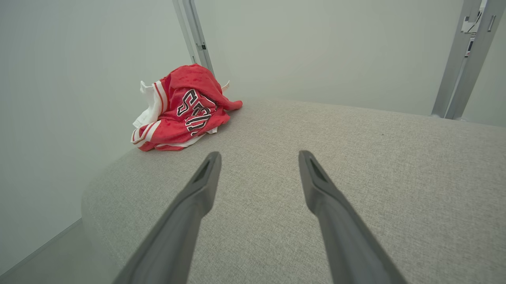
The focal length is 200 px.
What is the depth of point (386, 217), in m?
0.20
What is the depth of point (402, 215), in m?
0.20
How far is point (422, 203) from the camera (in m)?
0.20
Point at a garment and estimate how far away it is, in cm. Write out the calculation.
Position in the image: (182, 110)
Edge pixels: (168, 74), (194, 143)
Size in the image = √((194 - 168)² + (143 - 74)²) = 74 px
Real size ≈ 14.7 cm
Distance = focal length · real size / size in the image = 200 · 14.7 / 74 = 39.7 cm
